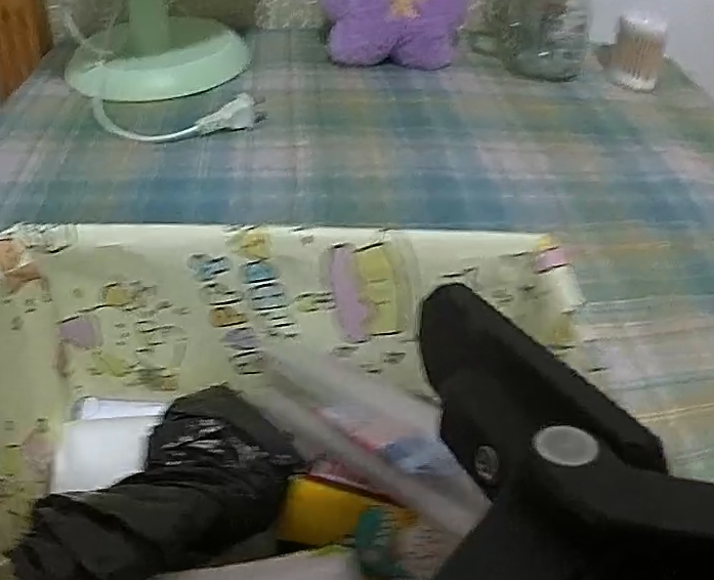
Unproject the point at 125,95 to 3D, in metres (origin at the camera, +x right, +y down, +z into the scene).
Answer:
(-0.190, -0.161, 0.481)

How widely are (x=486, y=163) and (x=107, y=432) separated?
32.5 centimetres

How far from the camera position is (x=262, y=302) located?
0.217 m

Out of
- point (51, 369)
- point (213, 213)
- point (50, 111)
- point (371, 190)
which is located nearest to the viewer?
point (51, 369)

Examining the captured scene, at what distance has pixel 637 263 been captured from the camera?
0.366 meters

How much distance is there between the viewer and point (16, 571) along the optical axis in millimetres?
129

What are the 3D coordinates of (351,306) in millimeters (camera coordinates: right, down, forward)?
(-2, 6, 220)

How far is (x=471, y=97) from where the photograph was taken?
52.2cm

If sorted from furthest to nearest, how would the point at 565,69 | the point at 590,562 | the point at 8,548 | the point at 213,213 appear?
the point at 565,69 → the point at 213,213 → the point at 8,548 → the point at 590,562

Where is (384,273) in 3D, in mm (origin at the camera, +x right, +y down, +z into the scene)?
(9, -6, 213)

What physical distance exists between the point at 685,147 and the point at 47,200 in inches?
20.10

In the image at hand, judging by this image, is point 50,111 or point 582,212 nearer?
point 582,212

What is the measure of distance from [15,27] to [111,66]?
0.548ft

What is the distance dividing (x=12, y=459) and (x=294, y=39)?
1.714ft

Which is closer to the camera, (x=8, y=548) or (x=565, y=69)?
(x=8, y=548)

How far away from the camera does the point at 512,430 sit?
76 mm

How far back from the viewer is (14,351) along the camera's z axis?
191 millimetres

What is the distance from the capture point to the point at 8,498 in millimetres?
177

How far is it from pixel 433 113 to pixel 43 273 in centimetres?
36.4

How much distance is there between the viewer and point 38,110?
46.6 centimetres

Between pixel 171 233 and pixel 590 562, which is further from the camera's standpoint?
pixel 171 233

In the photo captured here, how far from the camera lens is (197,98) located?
48.8 cm

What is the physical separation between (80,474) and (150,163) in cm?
26.7
